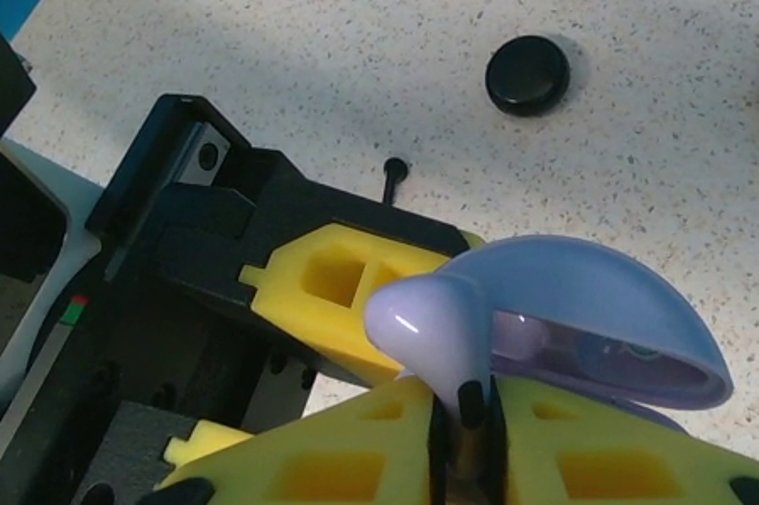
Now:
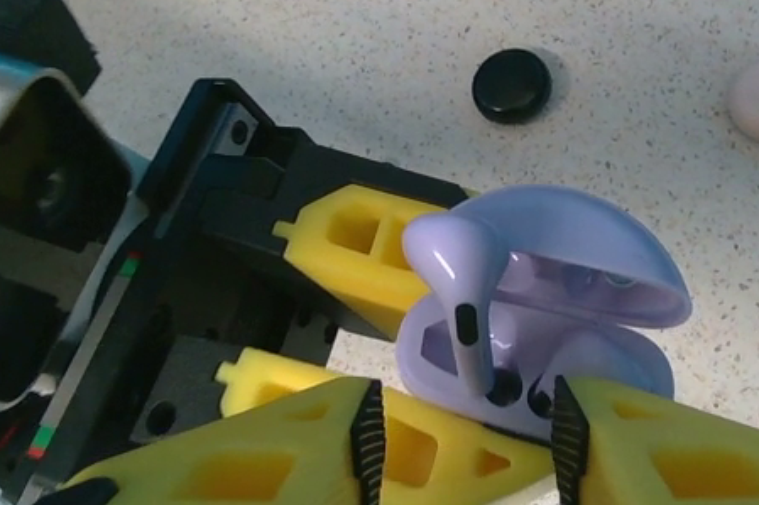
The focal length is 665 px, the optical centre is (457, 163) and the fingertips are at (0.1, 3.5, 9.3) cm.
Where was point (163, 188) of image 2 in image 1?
[117, 220]
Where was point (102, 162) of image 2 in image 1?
[26, 203]
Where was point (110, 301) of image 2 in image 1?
[47, 354]
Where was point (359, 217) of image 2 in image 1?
[341, 259]
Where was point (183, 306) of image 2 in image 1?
[133, 361]
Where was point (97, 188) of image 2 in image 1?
[21, 230]
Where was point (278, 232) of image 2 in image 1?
[245, 278]
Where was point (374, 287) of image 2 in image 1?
[354, 342]
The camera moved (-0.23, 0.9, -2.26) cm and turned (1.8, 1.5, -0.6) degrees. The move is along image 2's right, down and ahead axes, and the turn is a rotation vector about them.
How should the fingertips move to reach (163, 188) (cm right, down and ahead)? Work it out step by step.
Same point in image 1: (117, 220)
Lens distortion: small
Corrected for the turn = (117, 220) rotated by (-1.8, -1.5, 0.6) degrees = (93, 238)
Shift in x = 93 − 163 = -70 px
Pixels from centre = 93 − 457 = -364 px
Depth = (focal length × move right − pixels from centre × move ahead) ÷ shift = (665 × (-0.23) − (-364) × (-2.26)) ÷ (-70) = (-152.95 − 822.64) ÷ (-70) = -975.59 ÷ (-70) = 13.9 cm
Right of the camera = (x − centre x) × depth ÷ focal length = (163 − 457) × 13.9 ÷ 665 = -6.1 cm
Down from the camera = (y − centre y) × depth ÷ focal length = (188 − 163) × 13.9 ÷ 665 = 0.5 cm
Offset = (right, down, depth) − fingertips = (-6.1, 0.5, 13.9) − (0.1, 3.5, 9.3) = (-6.2, -3.0, 4.6) cm
If I closed now, would that point be between the fingertips? no
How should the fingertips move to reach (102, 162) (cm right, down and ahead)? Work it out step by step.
Same point in image 1: (26, 203)
Lens distortion: small
Corrected for the turn = (26, 203) rotated by (-1.8, -1.5, 0.6) degrees = (-1, 220)
Shift in x = -1 − 102 = -103 px
Pixels from centre = -1 − 457 = -458 px
Depth = (focal length × move right − pixels from centre × move ahead) ÷ shift = (665 × (-0.23) − (-458) × (-2.26)) ÷ (-103) = (-152.95 − 1035.08) ÷ (-103) = -1188.03 ÷ (-103) = 11.5 cm
Right of the camera = (x − centre x) × depth ÷ focal length = (102 − 457) × 11.5 ÷ 665 = -6.1 cm
Down from the camera = (y − centre y) × depth ÷ focal length = (162 − 163) × 11.5 ÷ 665 = 0.0 cm
Offset = (right, down, depth) − fingertips = (-6.1, 0.0, 11.5) − (0.1, 3.5, 9.3) = (-6.2, -3.5, 2.2) cm
If I closed now, would that point be between the fingertips? no
